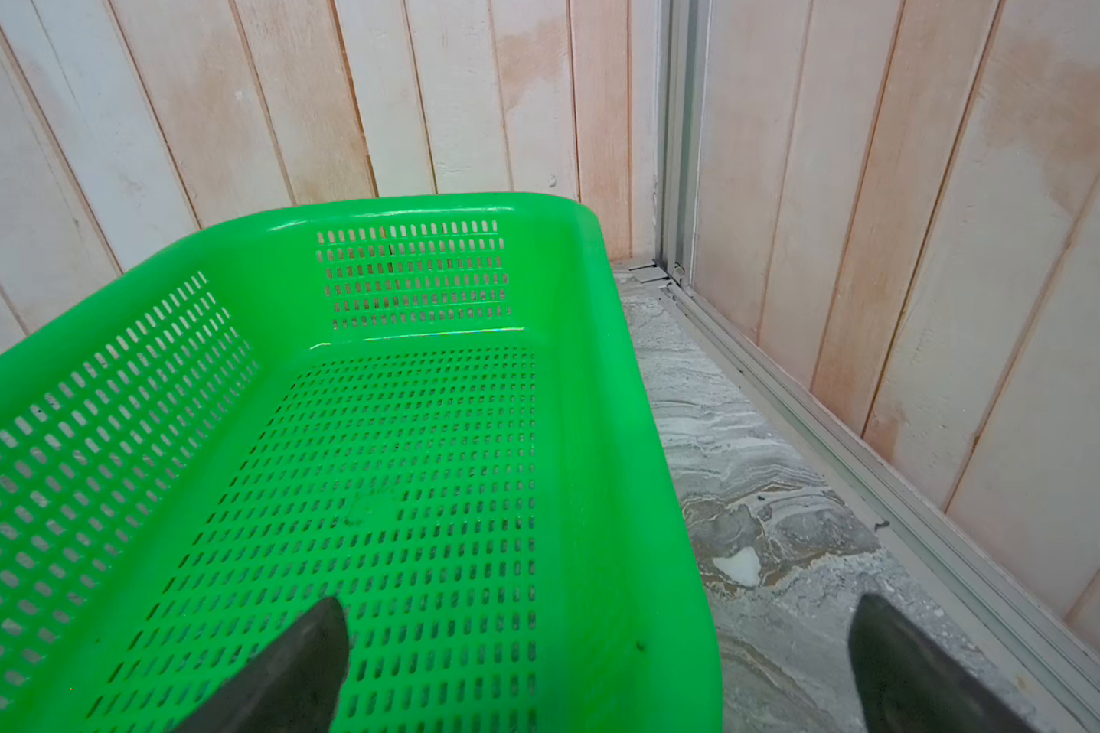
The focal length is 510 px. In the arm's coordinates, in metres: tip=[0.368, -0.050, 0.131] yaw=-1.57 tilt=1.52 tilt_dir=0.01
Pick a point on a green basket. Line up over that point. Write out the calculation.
Green basket: at (344, 405)
Where the gripper would land: (615, 723)
Offset right in the image ≈ -0.177 m
Offset up in the image ≈ 0.209 m
Image right, in the arm's axes = (cos(yaw), sin(yaw)) = (cos(-1.57), sin(-1.57)) = (0.001, -1.000)
Image up, in the arm's axes = (-sin(yaw), cos(yaw)) = (1.000, 0.001)
Move = offset right · image right + offset up · image up = -0.177 · (0.001, -1.000) + 0.209 · (1.000, 0.001) = (0.209, 0.177) m
Target = tip + move = (0.368, -0.050) + (0.209, 0.177) = (0.577, 0.127) m
Distance to move = √(0.209² + 0.177²) = 0.274 m
Lined up before the move (within 0.02 m)? 0.274 ≥ 0.02, so no
